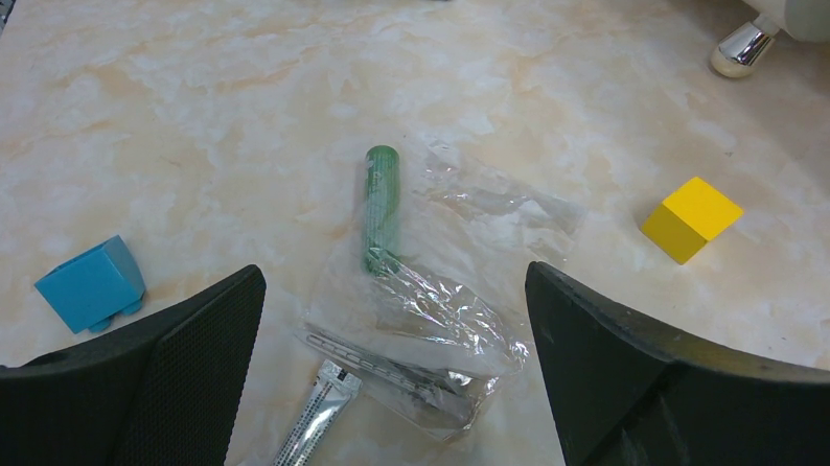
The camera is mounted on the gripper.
[request] Sideways move to line up with the yellow block at pixel (692, 215), please. In inches, please.
[reply] right 5
[request] How far should the end effector advance along its axis to be level with the yellow block at pixel (692, 215) in inches?
[reply] 2
